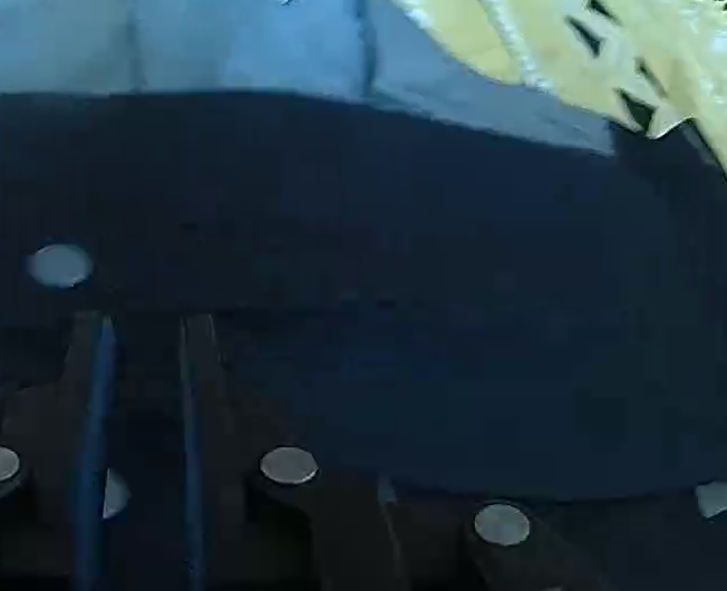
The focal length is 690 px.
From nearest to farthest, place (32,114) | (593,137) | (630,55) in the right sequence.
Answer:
(32,114) → (593,137) → (630,55)

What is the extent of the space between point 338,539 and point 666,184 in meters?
0.38

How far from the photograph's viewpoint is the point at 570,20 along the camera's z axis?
470mm

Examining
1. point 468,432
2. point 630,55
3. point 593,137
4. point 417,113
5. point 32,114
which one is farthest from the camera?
point 630,55

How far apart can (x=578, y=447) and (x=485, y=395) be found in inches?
1.77

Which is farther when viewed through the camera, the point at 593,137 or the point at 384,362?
the point at 593,137

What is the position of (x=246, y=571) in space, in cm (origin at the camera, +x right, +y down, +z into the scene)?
(-1.1, 3.0, 7.0)

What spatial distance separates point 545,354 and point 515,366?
18 mm

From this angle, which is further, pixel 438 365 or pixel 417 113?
pixel 417 113

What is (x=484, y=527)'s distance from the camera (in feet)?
0.25

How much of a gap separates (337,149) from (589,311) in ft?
0.41

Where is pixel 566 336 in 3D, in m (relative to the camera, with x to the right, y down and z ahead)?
(0.081, 0.018, 0.264)

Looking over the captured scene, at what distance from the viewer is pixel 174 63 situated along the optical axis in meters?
0.24

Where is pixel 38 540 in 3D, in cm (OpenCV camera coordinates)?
(-3.3, 2.8, 6.5)

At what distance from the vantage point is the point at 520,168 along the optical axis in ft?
1.02

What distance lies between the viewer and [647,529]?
237 mm

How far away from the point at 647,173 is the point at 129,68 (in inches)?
12.01

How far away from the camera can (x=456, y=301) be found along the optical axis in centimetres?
24.1

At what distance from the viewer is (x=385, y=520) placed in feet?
0.25

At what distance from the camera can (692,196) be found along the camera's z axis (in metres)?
0.40

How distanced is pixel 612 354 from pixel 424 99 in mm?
144

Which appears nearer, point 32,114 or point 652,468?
point 32,114

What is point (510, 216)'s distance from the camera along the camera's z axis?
0.941 ft
